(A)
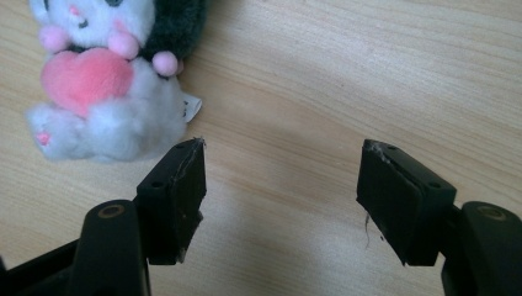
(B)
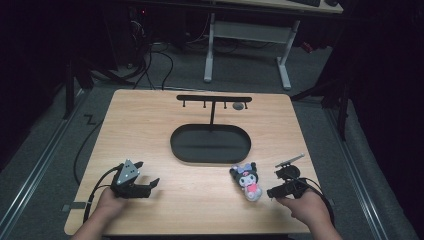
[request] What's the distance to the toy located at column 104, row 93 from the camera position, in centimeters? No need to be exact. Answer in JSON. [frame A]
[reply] {"value_cm": 9}
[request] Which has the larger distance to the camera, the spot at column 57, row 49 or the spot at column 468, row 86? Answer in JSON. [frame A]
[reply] {"value": "spot at column 468, row 86"}
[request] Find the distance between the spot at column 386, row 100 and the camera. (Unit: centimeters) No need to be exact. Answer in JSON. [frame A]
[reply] {"value_cm": 14}
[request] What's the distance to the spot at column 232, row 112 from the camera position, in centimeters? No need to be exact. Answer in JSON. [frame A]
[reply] {"value_cm": 14}
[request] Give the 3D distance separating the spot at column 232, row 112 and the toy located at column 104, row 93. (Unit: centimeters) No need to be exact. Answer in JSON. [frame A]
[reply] {"value_cm": 6}
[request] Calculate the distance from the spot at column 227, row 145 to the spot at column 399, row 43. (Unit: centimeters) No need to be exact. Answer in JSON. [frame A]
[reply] {"value_cm": 10}
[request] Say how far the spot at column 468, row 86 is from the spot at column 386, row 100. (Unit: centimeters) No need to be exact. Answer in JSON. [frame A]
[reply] {"value_cm": 4}
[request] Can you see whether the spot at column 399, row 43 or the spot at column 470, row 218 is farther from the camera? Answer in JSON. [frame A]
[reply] {"value": "spot at column 399, row 43"}
